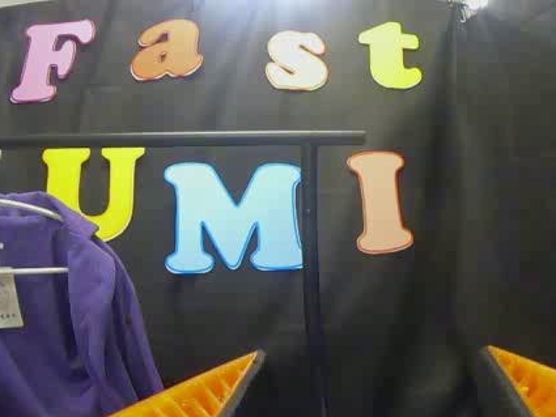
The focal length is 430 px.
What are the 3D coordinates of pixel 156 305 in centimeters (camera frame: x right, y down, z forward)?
(-33.2, 29.2, 106.0)

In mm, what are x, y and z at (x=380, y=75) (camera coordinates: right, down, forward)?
(323, -495, 1268)

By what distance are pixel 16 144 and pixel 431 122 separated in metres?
1.171

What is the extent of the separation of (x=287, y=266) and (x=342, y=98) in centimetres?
60.0

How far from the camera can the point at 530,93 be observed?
85.7 cm

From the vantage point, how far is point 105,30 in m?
1.254

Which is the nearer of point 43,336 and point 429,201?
point 43,336

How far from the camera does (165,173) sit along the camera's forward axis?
114.7cm

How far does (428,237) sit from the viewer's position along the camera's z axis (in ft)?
3.886

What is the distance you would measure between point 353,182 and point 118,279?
2.615ft

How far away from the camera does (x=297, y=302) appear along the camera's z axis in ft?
3.582

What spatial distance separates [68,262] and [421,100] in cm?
116.6

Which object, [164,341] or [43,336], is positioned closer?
[43,336]

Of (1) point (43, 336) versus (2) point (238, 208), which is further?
(2) point (238, 208)

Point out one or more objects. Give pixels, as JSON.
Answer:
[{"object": "shirt", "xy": [0, 326]}]

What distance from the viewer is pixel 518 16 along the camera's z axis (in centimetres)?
87.6

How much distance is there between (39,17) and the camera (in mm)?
1241

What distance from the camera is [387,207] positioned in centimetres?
118.6
